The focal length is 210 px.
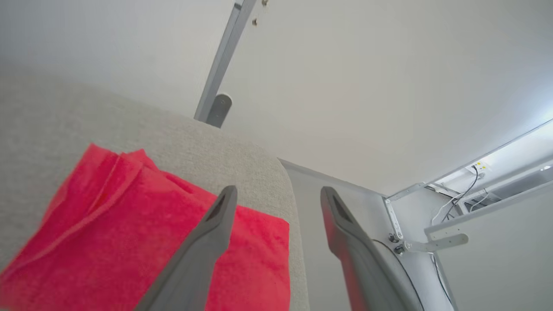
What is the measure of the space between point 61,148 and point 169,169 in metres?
0.10

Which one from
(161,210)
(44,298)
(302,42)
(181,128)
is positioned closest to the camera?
(44,298)

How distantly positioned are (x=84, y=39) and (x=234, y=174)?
35.6 cm

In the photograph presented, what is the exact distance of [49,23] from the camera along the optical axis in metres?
0.32

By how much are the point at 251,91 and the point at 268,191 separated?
33.5 cm

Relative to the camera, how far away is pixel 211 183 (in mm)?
286

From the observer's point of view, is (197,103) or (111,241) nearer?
(111,241)

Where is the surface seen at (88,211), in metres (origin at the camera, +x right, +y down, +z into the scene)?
(-0.142, 0.043, 0.157)

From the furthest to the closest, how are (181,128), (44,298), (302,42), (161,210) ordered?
(302,42), (181,128), (161,210), (44,298)

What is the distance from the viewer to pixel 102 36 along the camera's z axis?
1.153 ft

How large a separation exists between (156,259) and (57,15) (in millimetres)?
426

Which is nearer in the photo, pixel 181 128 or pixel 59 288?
pixel 59 288

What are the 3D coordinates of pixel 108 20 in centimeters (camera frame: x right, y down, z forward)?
(-27.4, -22.2, 33.4)

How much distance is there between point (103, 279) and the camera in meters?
0.14

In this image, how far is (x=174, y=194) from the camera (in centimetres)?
20.4

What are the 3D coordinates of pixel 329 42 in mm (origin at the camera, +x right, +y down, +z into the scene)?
(127, -260, 487)

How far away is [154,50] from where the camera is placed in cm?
38.5

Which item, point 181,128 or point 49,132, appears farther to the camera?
point 181,128

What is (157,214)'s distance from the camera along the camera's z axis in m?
0.19

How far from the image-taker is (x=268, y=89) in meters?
0.57

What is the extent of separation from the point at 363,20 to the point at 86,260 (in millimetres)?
583

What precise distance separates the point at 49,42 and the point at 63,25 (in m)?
0.05

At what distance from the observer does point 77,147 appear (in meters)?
0.21
